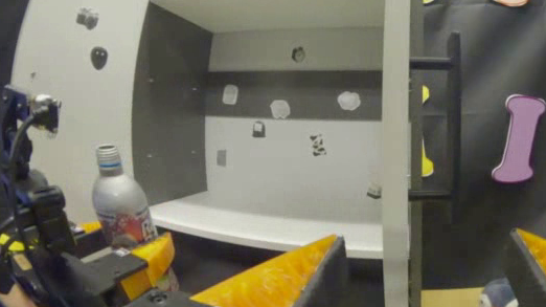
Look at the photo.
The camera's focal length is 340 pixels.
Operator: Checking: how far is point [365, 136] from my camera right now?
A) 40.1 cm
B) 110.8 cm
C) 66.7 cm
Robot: C)
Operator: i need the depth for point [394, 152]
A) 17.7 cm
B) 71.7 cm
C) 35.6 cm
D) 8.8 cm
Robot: A)
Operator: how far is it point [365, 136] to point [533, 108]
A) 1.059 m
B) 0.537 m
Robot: B)
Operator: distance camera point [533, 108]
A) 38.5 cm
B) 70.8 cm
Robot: B)
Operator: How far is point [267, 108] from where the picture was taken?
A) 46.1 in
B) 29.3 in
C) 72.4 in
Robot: B)
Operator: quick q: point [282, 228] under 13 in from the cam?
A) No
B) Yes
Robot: A)
